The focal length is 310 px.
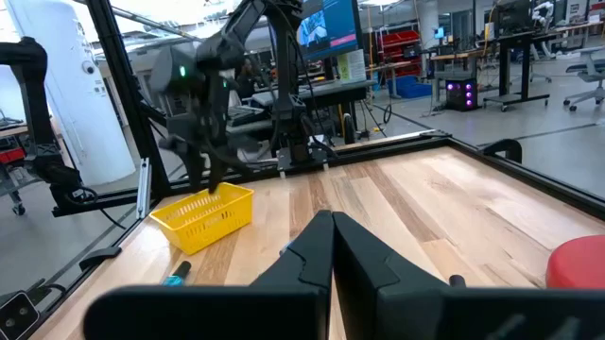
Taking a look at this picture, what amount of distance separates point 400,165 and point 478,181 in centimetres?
17.6

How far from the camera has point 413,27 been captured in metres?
4.708

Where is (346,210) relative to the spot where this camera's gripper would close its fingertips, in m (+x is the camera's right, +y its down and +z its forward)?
(0.065, 0.048, 0.427)

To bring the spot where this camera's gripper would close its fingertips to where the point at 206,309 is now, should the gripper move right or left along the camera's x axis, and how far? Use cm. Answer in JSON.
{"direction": "left", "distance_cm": 2.2}

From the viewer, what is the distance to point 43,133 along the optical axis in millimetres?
724

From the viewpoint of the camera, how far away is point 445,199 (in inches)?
19.94

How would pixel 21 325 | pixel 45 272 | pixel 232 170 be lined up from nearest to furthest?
1. pixel 21 325
2. pixel 232 170
3. pixel 45 272

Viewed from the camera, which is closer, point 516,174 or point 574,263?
point 574,263

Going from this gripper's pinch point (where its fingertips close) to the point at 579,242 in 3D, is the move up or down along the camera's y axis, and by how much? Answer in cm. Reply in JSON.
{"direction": "down", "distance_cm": 5.5}

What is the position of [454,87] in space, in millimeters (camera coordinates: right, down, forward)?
(2229, -1251, 4499)

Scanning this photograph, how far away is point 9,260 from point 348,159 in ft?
10.074

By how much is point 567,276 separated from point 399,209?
242 millimetres

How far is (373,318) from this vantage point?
0.060 meters

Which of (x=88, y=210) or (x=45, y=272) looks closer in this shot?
(x=88, y=210)

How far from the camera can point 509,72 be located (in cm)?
438.3

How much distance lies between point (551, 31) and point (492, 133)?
6.089 ft

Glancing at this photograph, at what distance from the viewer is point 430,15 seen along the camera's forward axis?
14.986 ft

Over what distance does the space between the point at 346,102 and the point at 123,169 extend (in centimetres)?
328.0

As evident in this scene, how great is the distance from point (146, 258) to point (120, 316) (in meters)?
0.533

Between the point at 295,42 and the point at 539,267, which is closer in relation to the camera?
the point at 539,267

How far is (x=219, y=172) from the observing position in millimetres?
513

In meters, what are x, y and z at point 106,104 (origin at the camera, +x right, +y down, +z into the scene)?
(-2.241, -0.770, 3.456)

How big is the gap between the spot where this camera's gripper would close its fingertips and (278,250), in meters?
0.358

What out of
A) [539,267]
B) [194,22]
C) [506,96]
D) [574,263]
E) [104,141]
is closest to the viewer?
[574,263]

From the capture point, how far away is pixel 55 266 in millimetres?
2209

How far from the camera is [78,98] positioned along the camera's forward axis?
3.291 m

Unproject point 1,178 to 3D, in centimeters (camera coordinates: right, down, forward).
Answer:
(-329.9, 7.6, 331.9)
